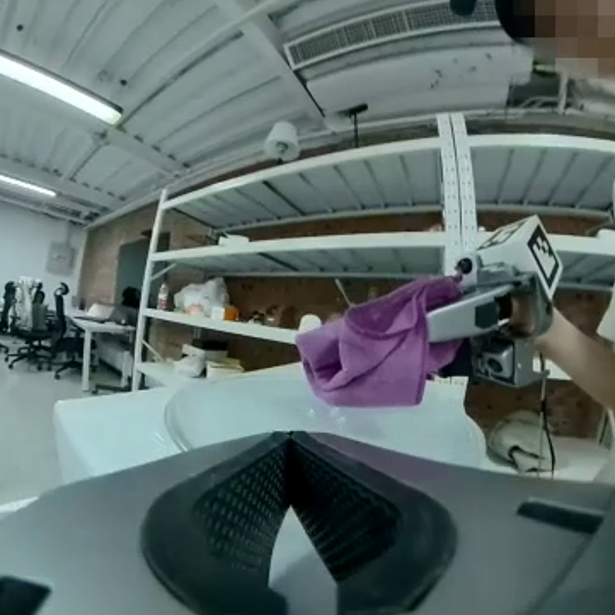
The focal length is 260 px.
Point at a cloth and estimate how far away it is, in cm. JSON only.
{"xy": [375, 358], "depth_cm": 16.1}
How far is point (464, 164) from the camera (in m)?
0.791
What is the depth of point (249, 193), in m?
1.576
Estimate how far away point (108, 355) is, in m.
3.112
